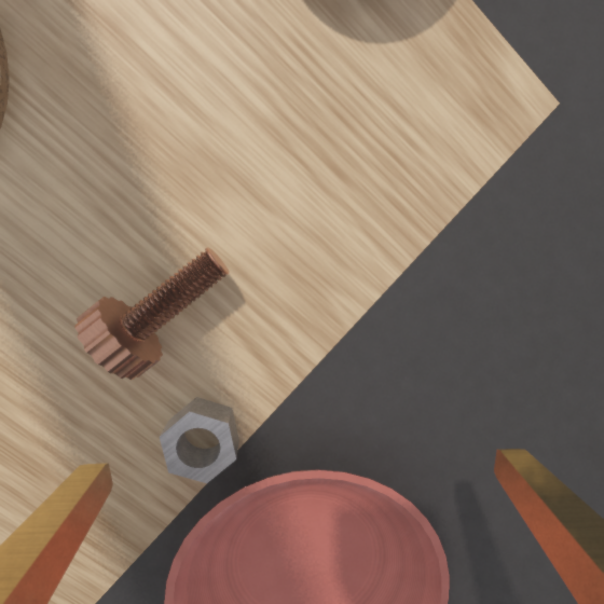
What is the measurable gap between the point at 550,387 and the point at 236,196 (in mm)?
153

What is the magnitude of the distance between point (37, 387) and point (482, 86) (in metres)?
0.203

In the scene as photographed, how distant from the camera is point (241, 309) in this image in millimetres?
149

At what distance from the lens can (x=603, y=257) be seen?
15.7 centimetres

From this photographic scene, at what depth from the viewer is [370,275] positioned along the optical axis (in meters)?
0.150

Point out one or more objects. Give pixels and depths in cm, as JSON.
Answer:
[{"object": "bowl", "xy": [311, 547], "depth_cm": 16.4}, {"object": "bolt", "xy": [133, 329], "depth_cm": 12.8}, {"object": "nut", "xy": [192, 455], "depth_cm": 15.1}]

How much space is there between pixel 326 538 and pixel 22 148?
0.627ft

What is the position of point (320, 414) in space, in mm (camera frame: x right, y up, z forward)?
(8, -47, 159)

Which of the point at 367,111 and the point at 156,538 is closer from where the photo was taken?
the point at 367,111

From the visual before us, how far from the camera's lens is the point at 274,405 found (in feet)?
0.513

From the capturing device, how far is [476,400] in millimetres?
163

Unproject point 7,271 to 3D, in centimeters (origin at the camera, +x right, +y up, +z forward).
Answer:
(-10.8, 1.1, 14.0)

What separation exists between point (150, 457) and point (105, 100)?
136 mm

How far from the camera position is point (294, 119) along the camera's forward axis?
139 mm

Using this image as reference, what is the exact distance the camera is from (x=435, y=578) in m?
0.151

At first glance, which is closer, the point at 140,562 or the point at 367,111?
the point at 367,111

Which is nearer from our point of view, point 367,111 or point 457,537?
point 367,111

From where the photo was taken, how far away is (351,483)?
0.147m
